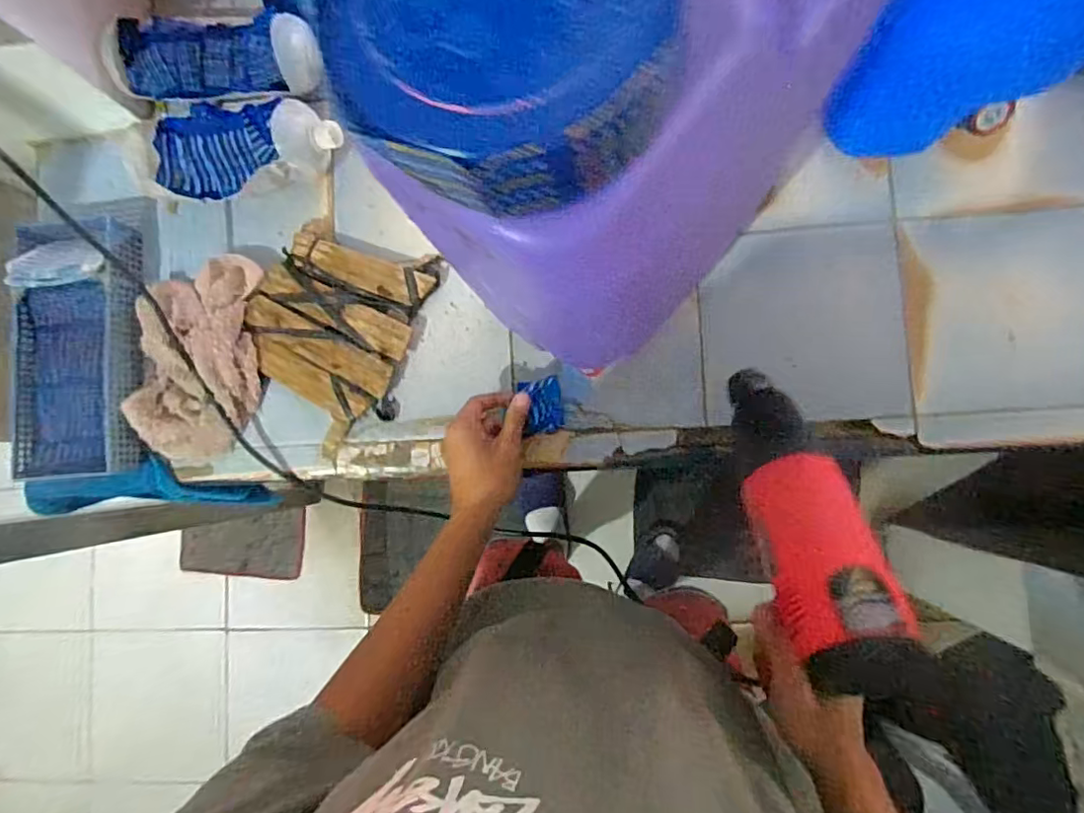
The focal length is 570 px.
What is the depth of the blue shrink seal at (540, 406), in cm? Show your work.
Endpoints: (538, 379), (546, 433)
True size ≈ 5.5 cm
Apparent size = √((546 − 538)² + (433 − 379)²) = 55 px
Distance = focal length × true size ÷ apparent size = 570 × 5.5 ÷ 55 = 57.0 cm
